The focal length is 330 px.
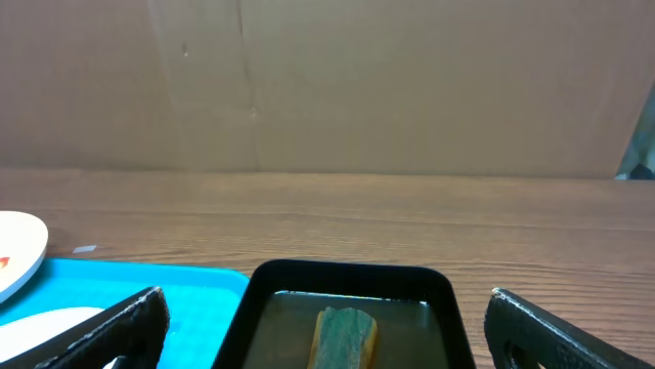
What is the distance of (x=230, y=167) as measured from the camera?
650 mm

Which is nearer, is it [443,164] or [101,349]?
[101,349]

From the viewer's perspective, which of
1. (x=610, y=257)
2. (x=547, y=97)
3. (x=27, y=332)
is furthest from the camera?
(x=547, y=97)

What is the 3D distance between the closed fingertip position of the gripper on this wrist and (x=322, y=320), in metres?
0.206

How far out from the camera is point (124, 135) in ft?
2.093

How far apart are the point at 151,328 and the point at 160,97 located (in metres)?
0.599

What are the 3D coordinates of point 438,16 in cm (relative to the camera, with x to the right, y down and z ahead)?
(17.4, -25.4, 50.5)

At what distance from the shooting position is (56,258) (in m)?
0.382

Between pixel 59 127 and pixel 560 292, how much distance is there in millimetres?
852

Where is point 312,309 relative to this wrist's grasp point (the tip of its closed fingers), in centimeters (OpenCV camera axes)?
(-1.2, 8.9, 23.3)

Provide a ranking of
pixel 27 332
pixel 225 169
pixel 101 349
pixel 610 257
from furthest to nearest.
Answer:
pixel 225 169, pixel 610 257, pixel 27 332, pixel 101 349

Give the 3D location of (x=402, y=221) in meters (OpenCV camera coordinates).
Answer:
(0.112, 0.055, 0.477)

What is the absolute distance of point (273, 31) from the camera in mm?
532

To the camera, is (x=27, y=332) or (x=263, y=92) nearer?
(x=27, y=332)

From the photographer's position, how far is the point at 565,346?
6.5cm

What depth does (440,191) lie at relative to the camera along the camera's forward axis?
0.563 metres

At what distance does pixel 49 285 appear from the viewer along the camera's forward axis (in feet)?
1.195

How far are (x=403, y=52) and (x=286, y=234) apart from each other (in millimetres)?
340

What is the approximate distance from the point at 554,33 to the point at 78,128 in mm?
850

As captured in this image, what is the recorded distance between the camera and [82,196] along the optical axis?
56.5cm

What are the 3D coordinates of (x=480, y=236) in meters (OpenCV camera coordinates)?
(0.209, 0.071, 0.442)

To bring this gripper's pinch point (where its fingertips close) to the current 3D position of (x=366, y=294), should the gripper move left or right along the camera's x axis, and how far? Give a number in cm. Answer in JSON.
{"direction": "right", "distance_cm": 4.3}

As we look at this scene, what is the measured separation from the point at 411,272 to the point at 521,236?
21.5 cm

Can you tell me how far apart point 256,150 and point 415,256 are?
1.187ft

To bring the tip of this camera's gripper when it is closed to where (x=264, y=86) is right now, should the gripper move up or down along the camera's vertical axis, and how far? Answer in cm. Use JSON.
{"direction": "up", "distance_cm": 20.2}

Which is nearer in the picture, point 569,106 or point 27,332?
point 27,332

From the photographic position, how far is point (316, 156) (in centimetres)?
62.6
